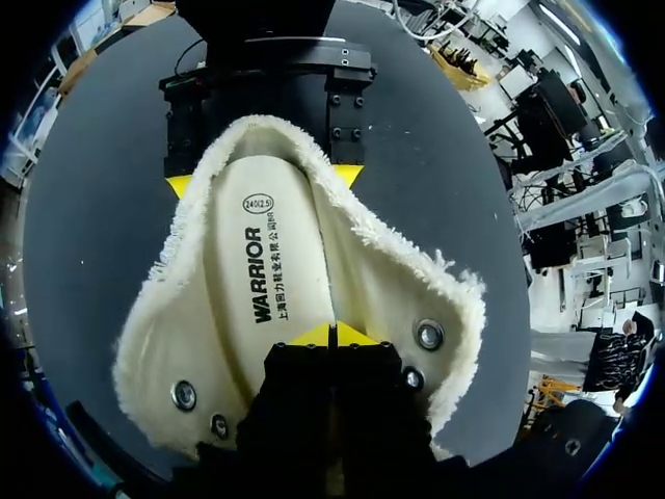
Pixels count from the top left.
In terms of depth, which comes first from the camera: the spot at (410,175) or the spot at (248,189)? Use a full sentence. For the spot at (410,175) versus the spot at (248,189), closer to the camera is the spot at (248,189).
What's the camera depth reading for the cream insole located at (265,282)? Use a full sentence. The distance from the camera to the cream insole located at (265,282) is 10.8 cm.
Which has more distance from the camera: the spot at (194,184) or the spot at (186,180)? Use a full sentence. When the spot at (186,180) and the spot at (194,184) are compared by camera distance, the farther is the spot at (186,180).
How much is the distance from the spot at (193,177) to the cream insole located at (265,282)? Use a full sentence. The actual distance between the spot at (193,177) and the cream insole located at (265,282) is close to 6.4 cm.
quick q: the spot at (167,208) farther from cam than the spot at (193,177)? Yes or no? yes
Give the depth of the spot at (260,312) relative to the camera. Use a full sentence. The spot at (260,312) is at a depth of 10.5 cm.
